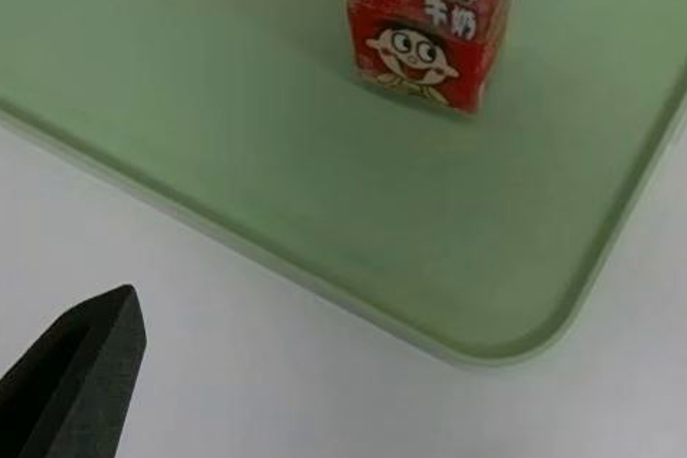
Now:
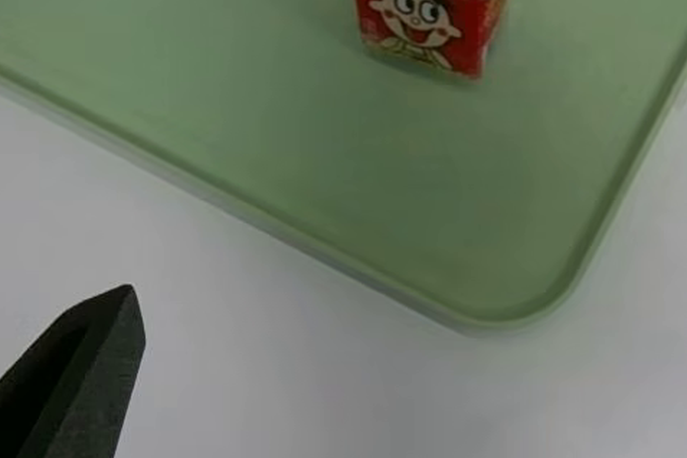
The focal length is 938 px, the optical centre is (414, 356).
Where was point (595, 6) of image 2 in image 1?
[591, 39]
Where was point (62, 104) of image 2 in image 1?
[56, 133]
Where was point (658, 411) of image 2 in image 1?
[650, 444]
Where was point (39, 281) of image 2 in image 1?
[35, 311]
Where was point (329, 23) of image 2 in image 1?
[324, 53]
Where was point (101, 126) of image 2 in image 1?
[96, 155]
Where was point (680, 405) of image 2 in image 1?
[672, 438]
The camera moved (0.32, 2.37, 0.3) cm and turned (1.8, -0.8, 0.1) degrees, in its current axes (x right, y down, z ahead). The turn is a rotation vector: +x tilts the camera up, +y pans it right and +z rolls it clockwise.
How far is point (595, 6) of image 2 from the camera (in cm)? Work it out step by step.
Match in image 1: (591, 39)
Lens distortion: small
Corrected for the turn = (591, 39) rotated by (-1.8, 0.8, -0.1) degrees = (602, 70)
Disparity in y = 70 − 6 = 64 px
Pixels from centre = 70 − 356 = -286 px
Depth = (focal length × move down − pixels from centre × move ahead) / disparity = (938 × 2.37 − (-286) × 0.3) / 64 = (2223.06 − (-85.8)) / 64 = 2308.86 / 64 = 36.1 cm
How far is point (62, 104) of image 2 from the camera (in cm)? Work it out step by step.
Match in image 1: (56, 133)
Lens distortion: small
Corrected for the turn = (56, 133) rotated by (-1.8, 0.8, -0.1) degrees = (73, 166)
Disparity in y = 166 − 104 = 62 px
Pixels from centre = 166 − 356 = -190 px
Depth = (focal length × move down − pixels from centre × move ahead) / disparity = (938 × 2.37 − (-190) × 0.3) / 62 = (2223.06 − (-57)) / 62 = 2280.06 / 62 = 36.8 cm
